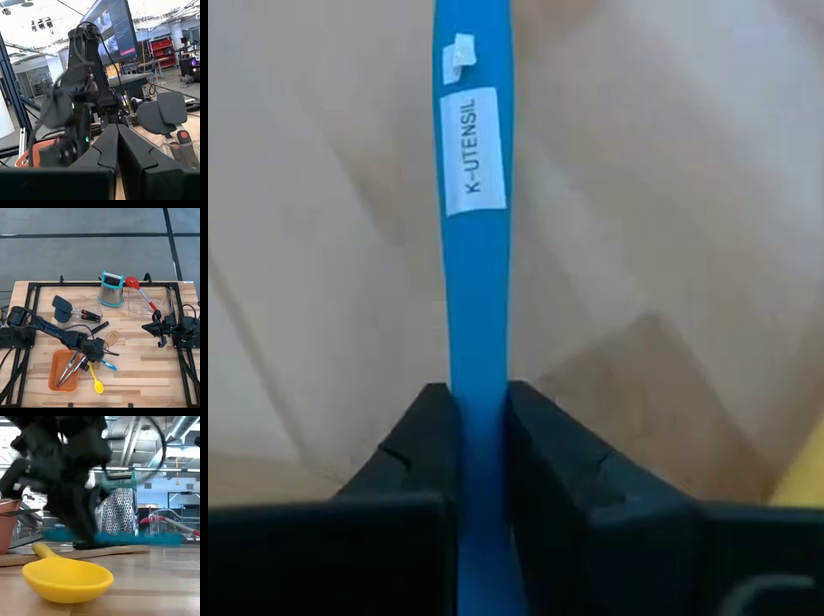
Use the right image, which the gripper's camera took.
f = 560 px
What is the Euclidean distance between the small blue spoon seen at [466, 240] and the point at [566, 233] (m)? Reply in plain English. The distance from the small blue spoon seen at [466, 240] to the point at [566, 233] is 0.048 m.
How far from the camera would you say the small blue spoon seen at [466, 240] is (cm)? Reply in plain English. The small blue spoon seen at [466, 240] has a depth from the camera of 10.1 cm.
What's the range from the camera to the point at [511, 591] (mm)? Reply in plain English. The point at [511, 591] has a depth from the camera of 96 mm.
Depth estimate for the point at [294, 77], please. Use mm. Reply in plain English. Along the camera's viewing axis, the point at [294, 77] is 147 mm out.
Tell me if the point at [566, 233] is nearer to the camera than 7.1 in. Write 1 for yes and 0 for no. 1
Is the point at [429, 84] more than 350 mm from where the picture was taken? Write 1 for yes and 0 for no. 0
